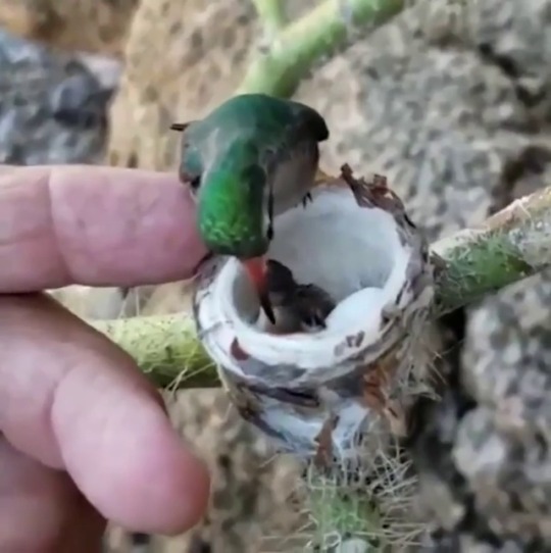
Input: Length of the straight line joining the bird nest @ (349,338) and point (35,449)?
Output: 3.4 inches
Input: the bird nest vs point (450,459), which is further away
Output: point (450,459)
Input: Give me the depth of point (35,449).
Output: 14.5 inches
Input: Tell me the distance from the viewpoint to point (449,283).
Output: 13.6 inches
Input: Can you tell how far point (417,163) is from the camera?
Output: 17.5 inches
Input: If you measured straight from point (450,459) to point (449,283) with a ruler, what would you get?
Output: 3.1 inches
